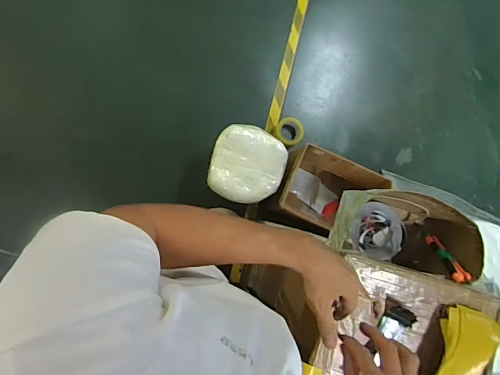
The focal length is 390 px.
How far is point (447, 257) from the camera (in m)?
0.795
